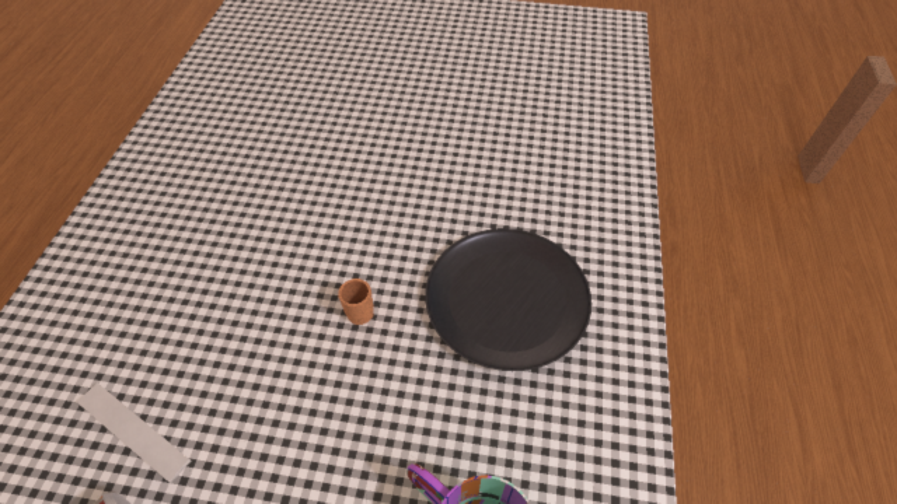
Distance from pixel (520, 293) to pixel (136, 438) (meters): 0.377 meters
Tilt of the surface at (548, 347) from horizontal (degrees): 17°
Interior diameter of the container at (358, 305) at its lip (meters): 0.026 meters
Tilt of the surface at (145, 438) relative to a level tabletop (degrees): 0°
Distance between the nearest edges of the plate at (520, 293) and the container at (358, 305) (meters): 0.052 meters
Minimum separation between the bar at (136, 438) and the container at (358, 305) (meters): 0.182 meters
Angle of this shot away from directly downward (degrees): 36°
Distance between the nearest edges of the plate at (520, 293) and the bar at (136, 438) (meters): 0.240 meters
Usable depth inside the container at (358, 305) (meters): 0.037 meters
